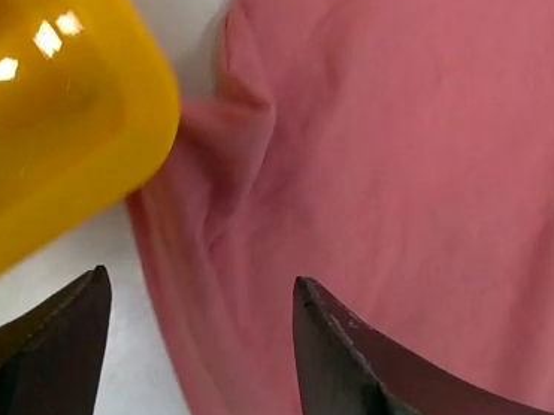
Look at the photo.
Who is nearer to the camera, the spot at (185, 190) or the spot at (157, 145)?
Should be the spot at (157, 145).

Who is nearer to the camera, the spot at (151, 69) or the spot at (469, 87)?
Should be the spot at (151, 69).

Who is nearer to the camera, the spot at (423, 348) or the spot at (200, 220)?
Should be the spot at (200, 220).

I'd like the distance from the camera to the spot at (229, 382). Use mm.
Depth: 213 millimetres.

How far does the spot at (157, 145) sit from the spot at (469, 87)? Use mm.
Approximately 135 millimetres.

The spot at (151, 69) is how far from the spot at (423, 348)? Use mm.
Somewhere around 168 millimetres.

